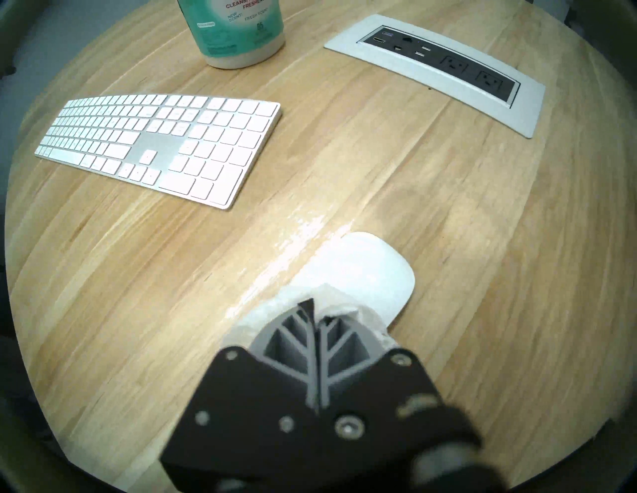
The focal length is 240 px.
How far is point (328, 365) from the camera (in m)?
0.077
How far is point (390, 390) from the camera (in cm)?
6.1
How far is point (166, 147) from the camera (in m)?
0.214
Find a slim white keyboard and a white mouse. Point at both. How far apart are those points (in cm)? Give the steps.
Slim white keyboard: at (193, 147), depth ~ 20.8 cm
White mouse: at (359, 264), depth ~ 14.1 cm
Gap across the image ~ 16.7 cm
Depth gap = 20.8 - 14.1 = 6.7 cm
Total distance = sqrt(gap across the image**2 + depth gap**2) = sqrt(16.7**2 + 6.7**2) = 18.0 cm
